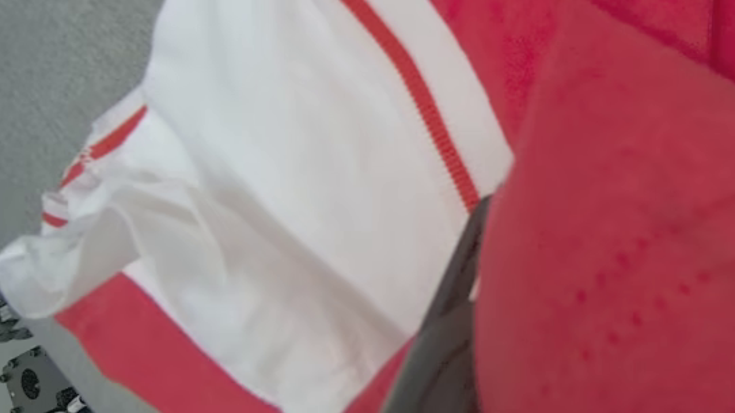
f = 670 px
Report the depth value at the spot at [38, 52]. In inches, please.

8.1 in

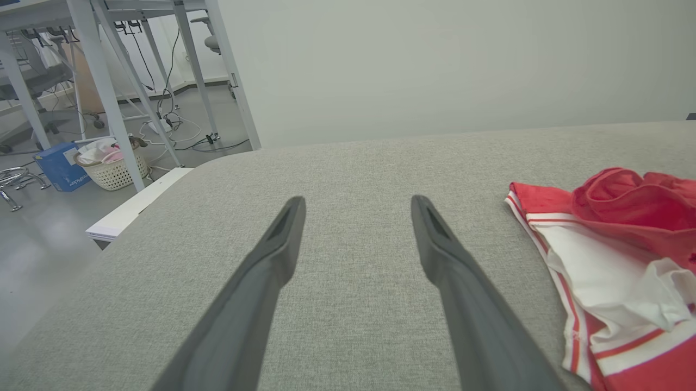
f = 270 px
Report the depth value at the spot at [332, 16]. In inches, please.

22.6 in

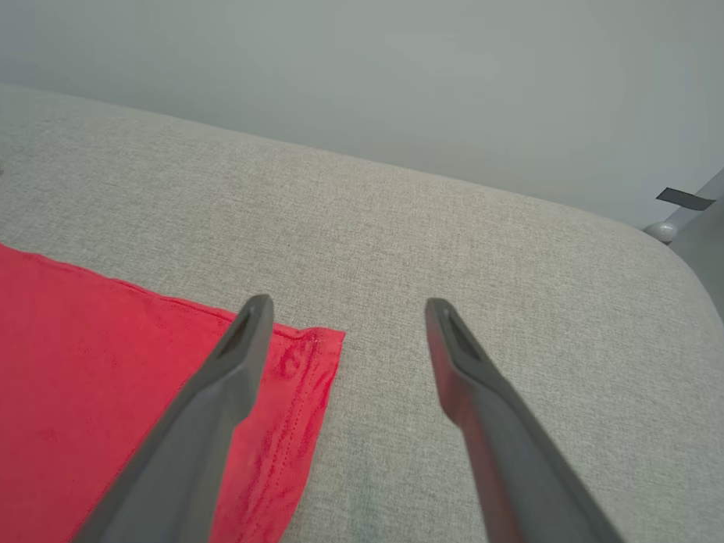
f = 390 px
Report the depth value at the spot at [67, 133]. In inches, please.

11.7 in

